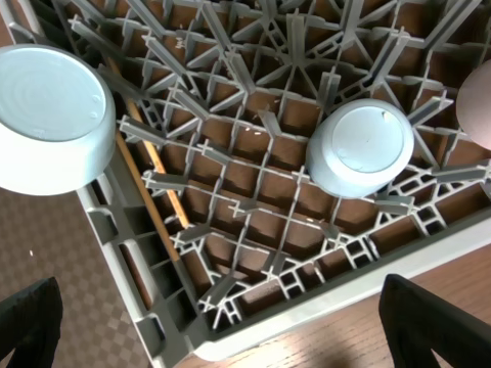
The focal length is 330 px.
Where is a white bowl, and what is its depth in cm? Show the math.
Location: (34, 112)
Edge pixels: (33, 45), (33, 194)
Span in pixels = 194 - 45 = 149 px
Physical span ~ 11.1 cm
Depth = focal length * physical span / span in pixels = 330 * 11.1 / 149 = 24.6 cm
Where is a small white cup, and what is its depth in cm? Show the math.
Location: (361, 143)
Edge pixels: (331, 115), (388, 181)
Span in pixels = sqrt((388 - 331)**2 + (181 - 115)**2) = 87 px
Physical span ~ 5.6 cm
Depth = focal length * physical span / span in pixels = 330 * 5.6 / 87 = 21.2 cm
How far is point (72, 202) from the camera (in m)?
0.382
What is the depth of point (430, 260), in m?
0.269
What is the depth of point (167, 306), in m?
0.292
